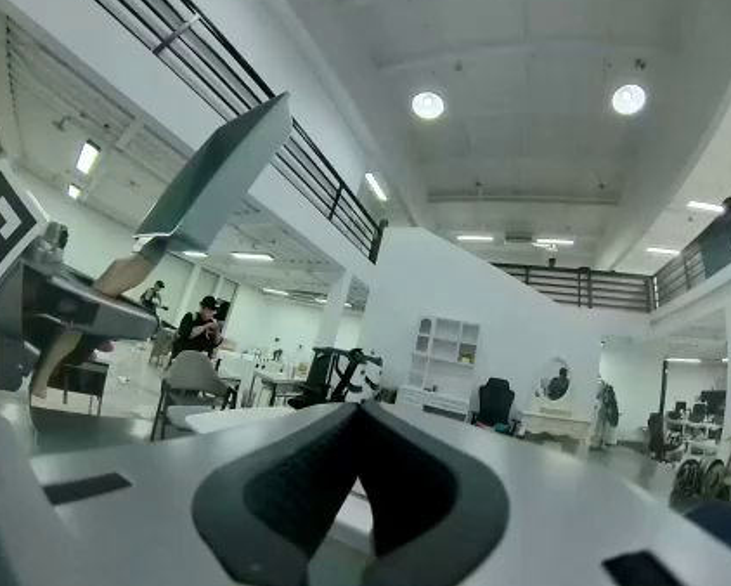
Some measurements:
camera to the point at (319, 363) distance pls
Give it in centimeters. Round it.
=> 338
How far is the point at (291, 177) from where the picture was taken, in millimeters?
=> 3414
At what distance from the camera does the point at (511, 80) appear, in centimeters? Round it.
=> 344
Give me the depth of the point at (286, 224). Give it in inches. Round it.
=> 128
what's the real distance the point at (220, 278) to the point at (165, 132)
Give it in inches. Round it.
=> 208
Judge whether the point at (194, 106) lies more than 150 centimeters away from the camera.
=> yes
